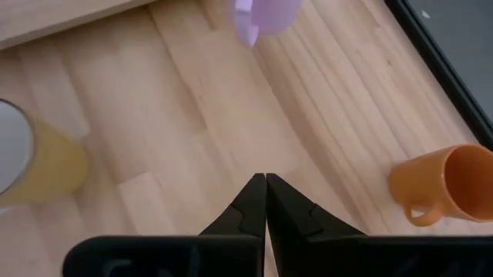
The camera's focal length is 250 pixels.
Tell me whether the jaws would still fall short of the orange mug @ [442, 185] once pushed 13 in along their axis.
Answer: No
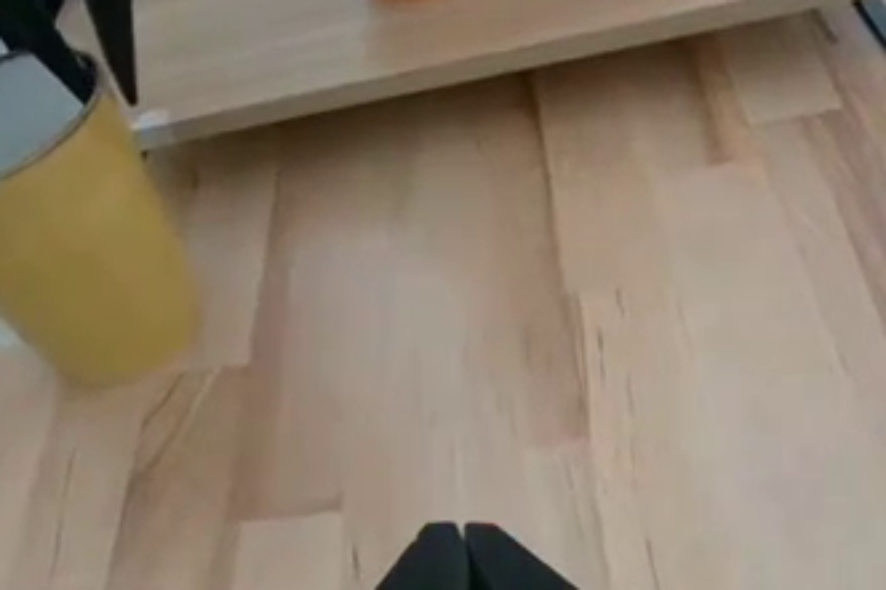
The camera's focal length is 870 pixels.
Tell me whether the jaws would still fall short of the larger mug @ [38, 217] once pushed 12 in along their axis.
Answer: No
